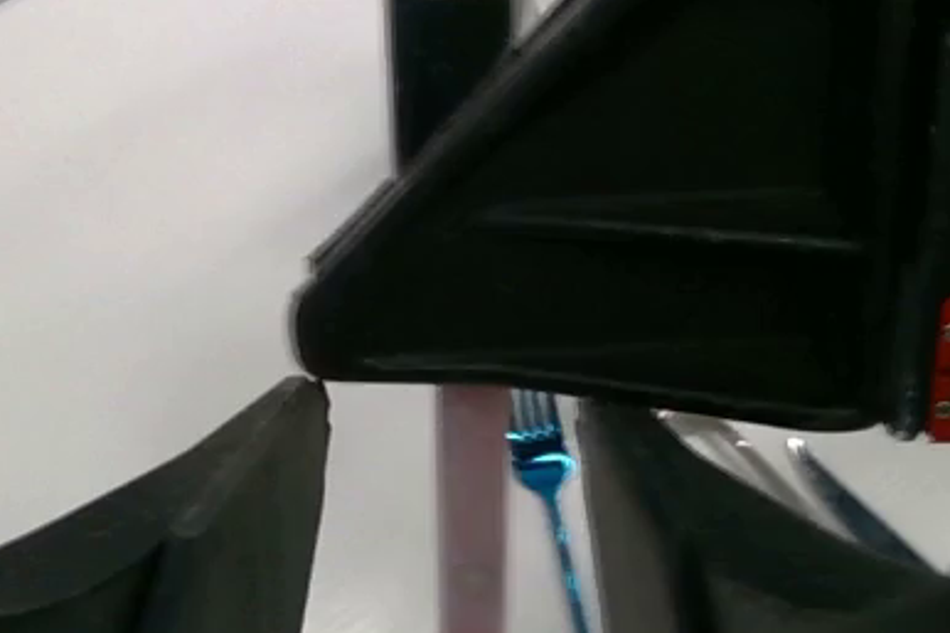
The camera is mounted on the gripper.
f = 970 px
Question: How far off are the gripper fingertips from the blue fork in meters?
Answer: around 0.26 m

